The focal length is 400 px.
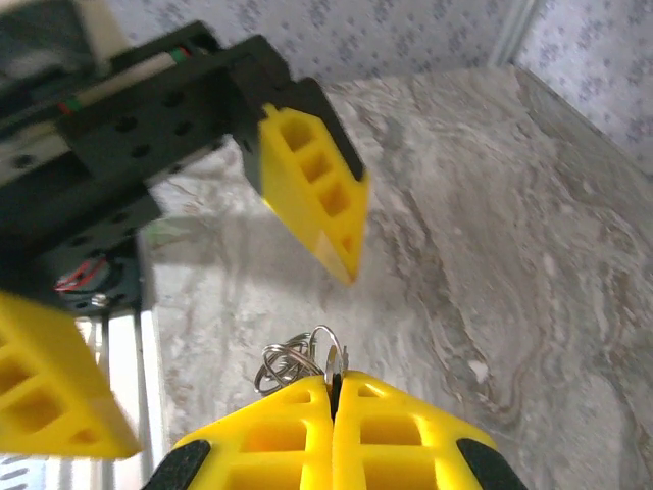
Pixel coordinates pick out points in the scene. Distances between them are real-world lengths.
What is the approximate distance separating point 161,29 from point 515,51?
0.676m

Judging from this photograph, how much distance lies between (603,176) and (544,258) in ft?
0.728

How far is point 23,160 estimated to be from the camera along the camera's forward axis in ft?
0.384

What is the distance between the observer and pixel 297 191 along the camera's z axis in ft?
0.443

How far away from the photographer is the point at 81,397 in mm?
112

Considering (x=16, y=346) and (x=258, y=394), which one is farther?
(x=258, y=394)

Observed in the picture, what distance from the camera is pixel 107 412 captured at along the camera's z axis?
0.395 feet

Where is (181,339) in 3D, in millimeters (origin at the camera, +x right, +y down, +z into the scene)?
(-142, 91, 384)

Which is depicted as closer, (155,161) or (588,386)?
(155,161)

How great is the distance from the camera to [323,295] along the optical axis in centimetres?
42.7

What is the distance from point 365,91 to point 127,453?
2.184 ft

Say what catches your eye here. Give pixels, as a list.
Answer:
- pale silvery metal keyring (324, 352)

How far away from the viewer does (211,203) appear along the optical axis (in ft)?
1.627

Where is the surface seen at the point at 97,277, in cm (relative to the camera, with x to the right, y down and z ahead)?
(-23.9, 3.3, 41.0)

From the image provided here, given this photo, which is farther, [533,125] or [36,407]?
[533,125]

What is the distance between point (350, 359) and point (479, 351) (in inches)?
5.19

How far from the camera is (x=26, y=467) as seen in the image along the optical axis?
0.312 metres

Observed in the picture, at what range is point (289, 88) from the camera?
13.3cm
